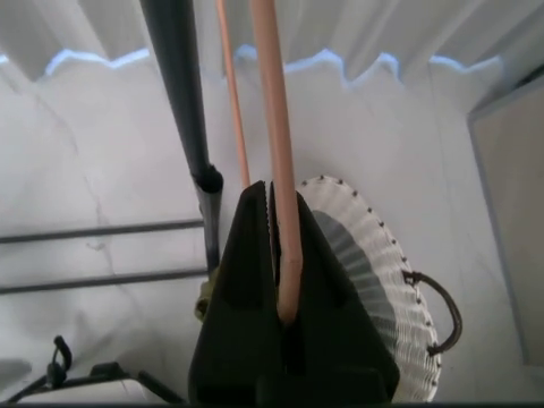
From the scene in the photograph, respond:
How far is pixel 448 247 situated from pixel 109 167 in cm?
107.0

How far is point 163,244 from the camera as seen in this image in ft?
3.457

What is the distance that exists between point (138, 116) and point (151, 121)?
4.3cm

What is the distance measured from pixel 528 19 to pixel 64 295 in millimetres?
1523

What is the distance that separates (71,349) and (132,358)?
17.0cm

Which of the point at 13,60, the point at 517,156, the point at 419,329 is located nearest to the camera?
the point at 419,329

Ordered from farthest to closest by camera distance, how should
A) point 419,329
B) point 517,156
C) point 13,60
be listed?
point 517,156
point 13,60
point 419,329

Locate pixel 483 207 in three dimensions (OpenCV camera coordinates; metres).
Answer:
(0.669, 0.012, 1.226)

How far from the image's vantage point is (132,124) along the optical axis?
110.1 centimetres

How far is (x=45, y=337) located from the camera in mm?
962

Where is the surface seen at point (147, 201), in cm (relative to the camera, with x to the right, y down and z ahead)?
(-37.4, -0.9, 106.9)

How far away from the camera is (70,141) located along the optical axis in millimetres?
1063

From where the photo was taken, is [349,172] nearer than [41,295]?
No

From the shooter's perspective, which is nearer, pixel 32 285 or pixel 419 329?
pixel 419 329

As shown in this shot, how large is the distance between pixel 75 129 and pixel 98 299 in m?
0.519

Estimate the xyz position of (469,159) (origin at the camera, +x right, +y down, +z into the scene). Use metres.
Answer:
(0.642, -0.147, 1.256)

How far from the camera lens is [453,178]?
4.039 ft

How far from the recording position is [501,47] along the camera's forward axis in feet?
4.012

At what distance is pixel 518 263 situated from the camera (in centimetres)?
114.0

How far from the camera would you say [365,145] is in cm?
120.4

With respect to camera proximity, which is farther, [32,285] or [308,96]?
[308,96]

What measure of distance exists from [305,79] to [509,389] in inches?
44.36

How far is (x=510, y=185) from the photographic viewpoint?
3.776 feet
